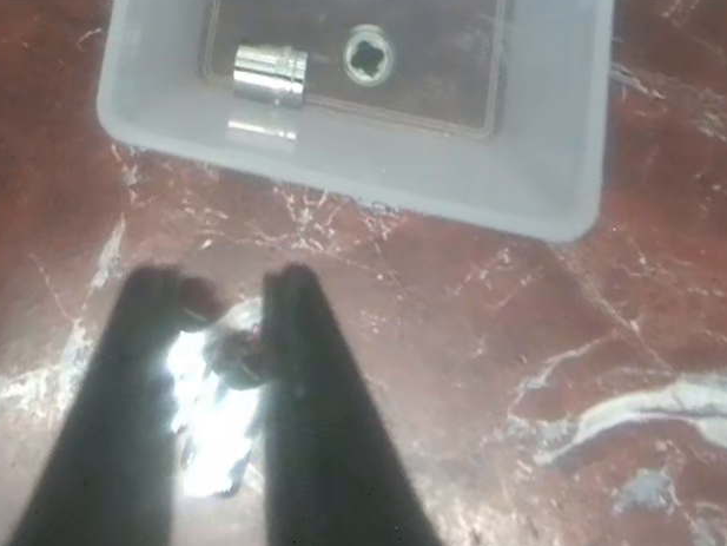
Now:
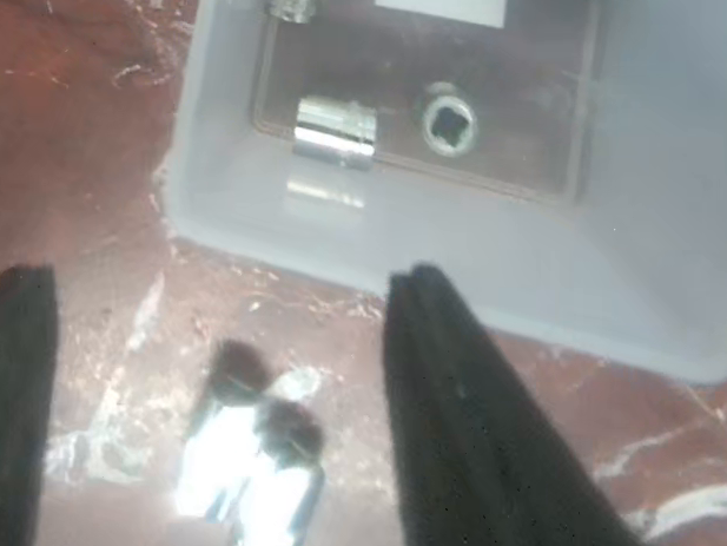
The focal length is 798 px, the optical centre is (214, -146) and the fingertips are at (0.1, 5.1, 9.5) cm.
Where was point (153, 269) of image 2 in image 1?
[115, 213]
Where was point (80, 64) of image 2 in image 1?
[48, 30]
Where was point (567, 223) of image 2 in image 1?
[484, 150]
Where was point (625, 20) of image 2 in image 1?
out of view
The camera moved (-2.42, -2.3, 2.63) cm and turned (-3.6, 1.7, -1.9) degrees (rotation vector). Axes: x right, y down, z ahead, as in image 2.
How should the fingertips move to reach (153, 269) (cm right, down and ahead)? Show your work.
In image 1: (115, 213)
Lens distortion: small
With the camera's turn undone = (115, 213) rotated by (3.6, -1.7, 1.9) degrees = (83, 152)
Disparity in y = 152 − 269 = -117 px
Pixels from centre = 152 − (-146) = 298 px
Depth = (focal length × move down − pixels from centre × move ahead) / disparity = (798 × (-2.3) − 298 × 2.63) / (-117) = (-1835.4 − 783.74) / (-117) = -2619.14 / (-117) = 22.4 cm
Right of the camera ≈ -1.7 cm
Down from the camera ≈ 10.9 cm
From the fingertips = (right, down, depth) − fingertips = (-1.7, 10.9, 22.4) − (0.1, 5.1, 9.5) = (-1.8, 5.8, 12.9) cm
Between the fingers? no
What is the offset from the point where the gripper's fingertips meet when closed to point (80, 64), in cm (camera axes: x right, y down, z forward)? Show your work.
In image 1: (48, 30)
Lens distortion: small
With the camera's turn undone = (48, 30) rotated by (3.6, -1.7, 1.9) degrees = (20, -27)
Disparity in y = -27 − 64 = -91 px
Pixels from centre = -27 − (-146) = 119 px
Depth = (focal length × move down − pixels from centre × move ahead) / disparity = (798 × (-2.3) − 119 × 2.63) / (-91) = (-1835.4 − 312.97) / (-91) = -2148.37 / (-91) = 23.6 cm
Right of the camera ≈ -3.9 cm
Down from the camera ≈ 5.8 cm
From the fingertips = (right, down, depth) − fingertips = (-3.9, 5.8, 23.6) − (0.1, 5.1, 9.5) = (-4.0, 0.7, 14.1) cm
Between the fingers? no
